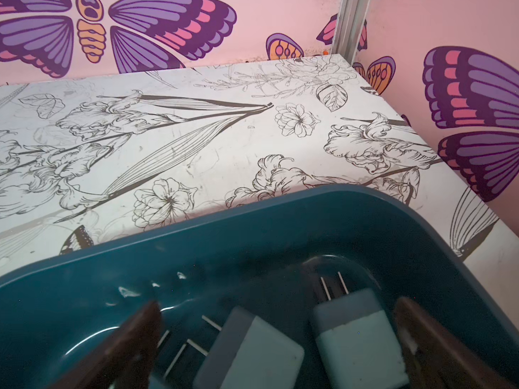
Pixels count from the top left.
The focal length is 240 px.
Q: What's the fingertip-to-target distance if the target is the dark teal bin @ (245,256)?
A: 7.2cm.
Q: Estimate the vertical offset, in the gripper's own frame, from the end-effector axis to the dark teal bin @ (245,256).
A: 2.9cm down.
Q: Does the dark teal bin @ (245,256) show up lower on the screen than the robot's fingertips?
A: No.
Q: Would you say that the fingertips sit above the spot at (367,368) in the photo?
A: Yes.
